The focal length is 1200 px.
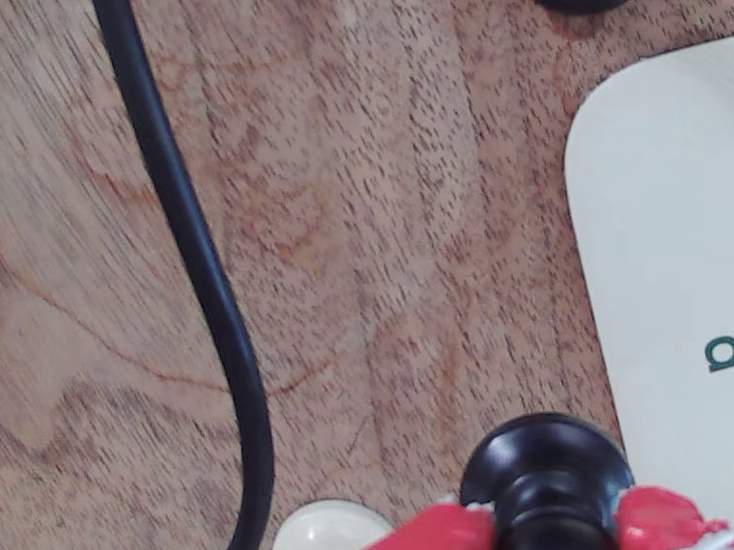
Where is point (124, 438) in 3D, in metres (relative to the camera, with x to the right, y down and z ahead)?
(-0.034, 0.023, 0.163)

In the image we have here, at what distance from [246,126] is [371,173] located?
0.056 feet

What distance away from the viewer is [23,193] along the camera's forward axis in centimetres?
15.5

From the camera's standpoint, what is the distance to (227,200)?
0.153 metres

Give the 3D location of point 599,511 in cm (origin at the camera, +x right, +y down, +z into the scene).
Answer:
(2.3, 2.4, 11.5)

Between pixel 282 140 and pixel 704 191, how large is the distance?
0.054m

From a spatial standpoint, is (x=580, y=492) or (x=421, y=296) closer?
(x=580, y=492)

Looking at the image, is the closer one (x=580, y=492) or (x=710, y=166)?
(x=580, y=492)

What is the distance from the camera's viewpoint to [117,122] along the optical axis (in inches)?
5.95

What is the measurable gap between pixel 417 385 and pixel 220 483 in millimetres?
32

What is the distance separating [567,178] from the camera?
0.147m

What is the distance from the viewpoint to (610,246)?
0.488 feet

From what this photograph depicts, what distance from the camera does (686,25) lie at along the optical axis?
142mm

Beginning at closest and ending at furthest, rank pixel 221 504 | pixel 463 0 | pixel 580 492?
pixel 580 492 < pixel 463 0 < pixel 221 504

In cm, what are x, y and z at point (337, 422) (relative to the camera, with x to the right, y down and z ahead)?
(-0.4, 2.0, 15.9)

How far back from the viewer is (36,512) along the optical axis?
0.549ft

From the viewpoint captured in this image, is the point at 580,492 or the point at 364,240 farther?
the point at 364,240

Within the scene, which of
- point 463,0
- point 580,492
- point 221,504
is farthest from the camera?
point 221,504

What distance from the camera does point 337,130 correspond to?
14.9cm

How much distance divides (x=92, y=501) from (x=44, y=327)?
2.7 cm

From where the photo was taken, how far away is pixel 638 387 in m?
0.154
